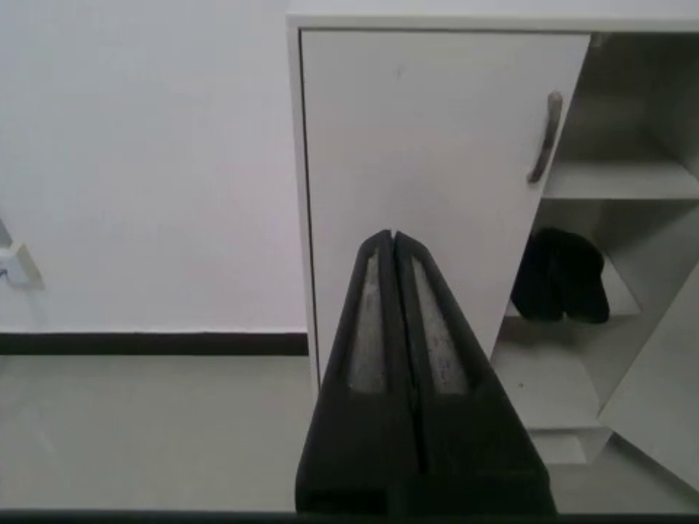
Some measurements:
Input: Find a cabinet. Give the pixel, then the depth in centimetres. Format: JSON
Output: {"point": [441, 147], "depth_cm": 48.5}
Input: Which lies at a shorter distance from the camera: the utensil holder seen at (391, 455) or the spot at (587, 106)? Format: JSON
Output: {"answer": null}
